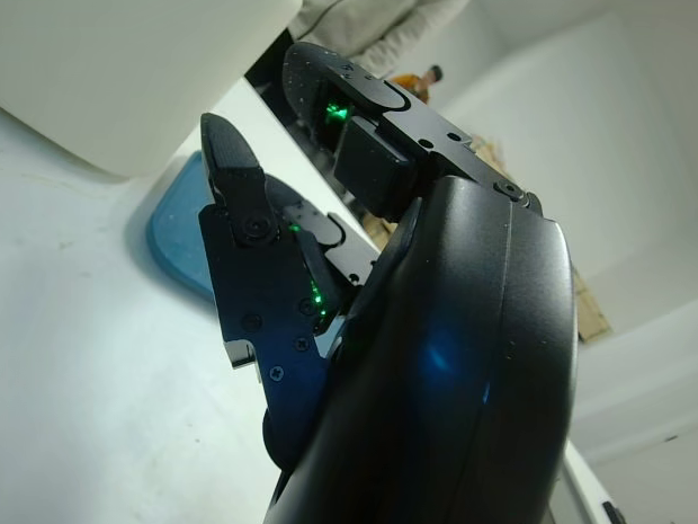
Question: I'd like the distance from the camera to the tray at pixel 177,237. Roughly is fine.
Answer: 23cm

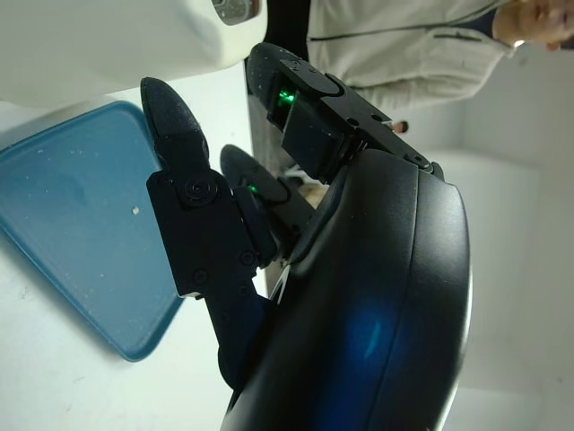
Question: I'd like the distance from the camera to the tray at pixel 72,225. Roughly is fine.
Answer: 23cm

